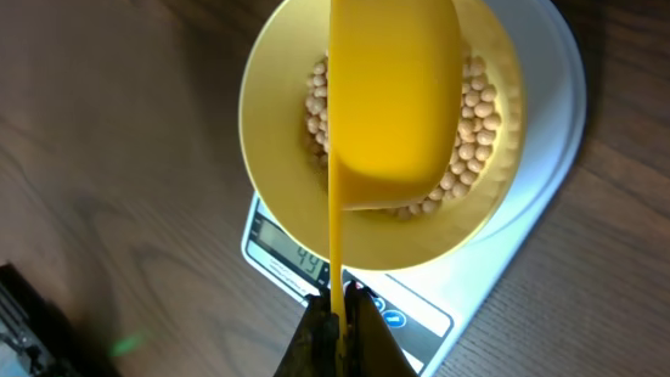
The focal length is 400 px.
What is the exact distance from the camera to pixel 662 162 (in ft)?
0.575

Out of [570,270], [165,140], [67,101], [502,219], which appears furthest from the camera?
[67,101]

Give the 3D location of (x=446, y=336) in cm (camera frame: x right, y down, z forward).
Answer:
(6.0, 8.0, 21.5)

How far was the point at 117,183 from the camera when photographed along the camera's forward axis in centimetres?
37.1

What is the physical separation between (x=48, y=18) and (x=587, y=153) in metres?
0.482

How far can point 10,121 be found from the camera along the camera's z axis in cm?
45.6

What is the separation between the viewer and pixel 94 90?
36.8 cm

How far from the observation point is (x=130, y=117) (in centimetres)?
34.8

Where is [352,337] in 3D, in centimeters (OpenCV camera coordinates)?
(0.3, 2.7, 7.3)

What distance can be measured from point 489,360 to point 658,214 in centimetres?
11.4

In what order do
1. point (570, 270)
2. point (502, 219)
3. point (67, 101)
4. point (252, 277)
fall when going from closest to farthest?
point (502, 219) < point (570, 270) < point (252, 277) < point (67, 101)

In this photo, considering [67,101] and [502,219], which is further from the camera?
[67,101]

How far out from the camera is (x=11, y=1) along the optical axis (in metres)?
0.417

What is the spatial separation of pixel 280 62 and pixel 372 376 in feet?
0.489

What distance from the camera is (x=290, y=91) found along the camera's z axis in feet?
0.624

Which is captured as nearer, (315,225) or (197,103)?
(315,225)

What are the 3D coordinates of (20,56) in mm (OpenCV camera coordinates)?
(-348, -146, 424)

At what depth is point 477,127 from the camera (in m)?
0.168

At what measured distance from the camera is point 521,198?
171mm

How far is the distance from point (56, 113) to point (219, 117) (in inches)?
9.21

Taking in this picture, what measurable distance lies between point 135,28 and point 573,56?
32.5 centimetres

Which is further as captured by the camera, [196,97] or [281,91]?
[196,97]

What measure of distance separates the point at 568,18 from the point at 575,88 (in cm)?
4.6
